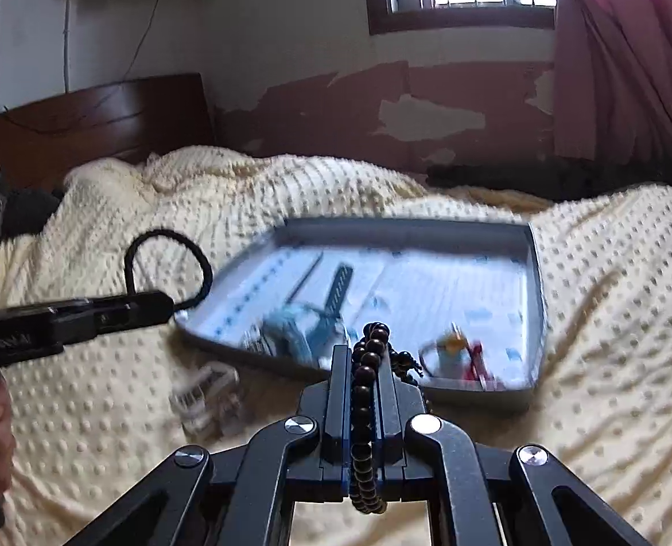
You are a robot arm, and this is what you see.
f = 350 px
less depth (the spot at pixel (463, 405) vs the wooden headboard at pixel (121, 114)): The spot at pixel (463, 405).
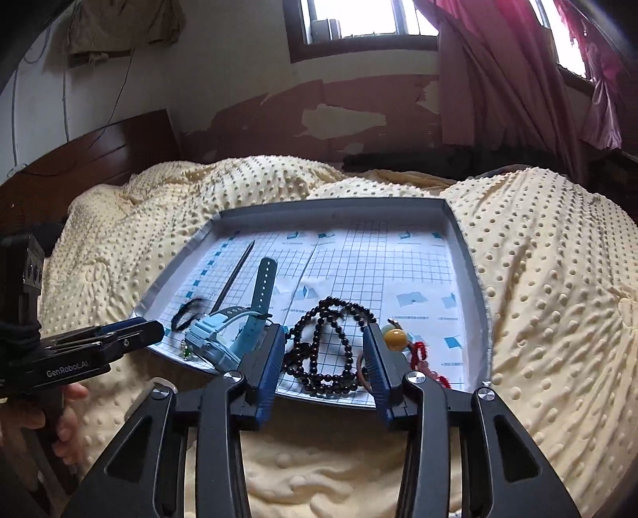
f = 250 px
less depth (the beads at pixel (327, 343) vs the spot at pixel (298, 86)): The beads at pixel (327, 343).
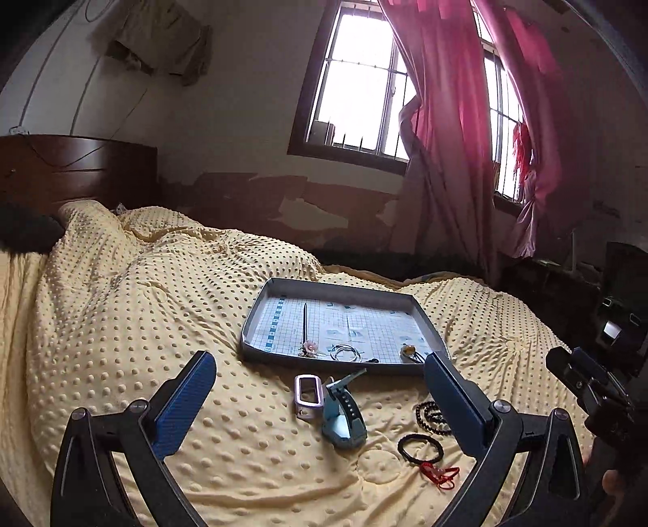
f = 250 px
less depth (the spot at pixel (157, 234) vs the spot at pixel (371, 131)): The spot at pixel (157, 234).
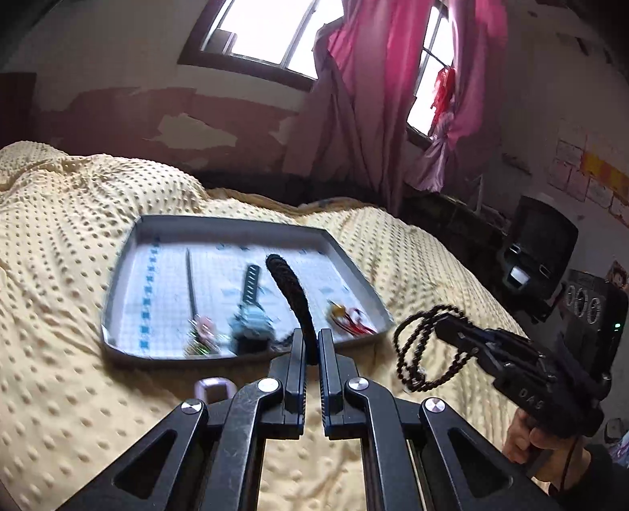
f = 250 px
less depth (the small pink clip at pixel (214, 389) vs the spot at pixel (260, 164)): The small pink clip at pixel (214, 389).
